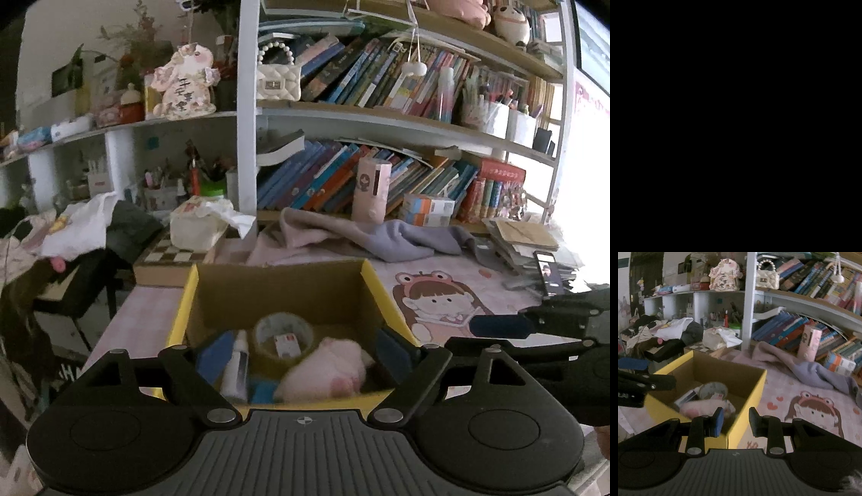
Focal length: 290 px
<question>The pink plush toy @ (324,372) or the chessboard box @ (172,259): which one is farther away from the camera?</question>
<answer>chessboard box</answer>
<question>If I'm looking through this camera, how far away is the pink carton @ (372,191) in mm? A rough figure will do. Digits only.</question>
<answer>662</answer>
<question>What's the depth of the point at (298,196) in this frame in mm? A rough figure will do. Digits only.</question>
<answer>753</answer>
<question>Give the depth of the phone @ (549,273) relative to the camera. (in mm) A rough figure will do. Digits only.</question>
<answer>517</answer>
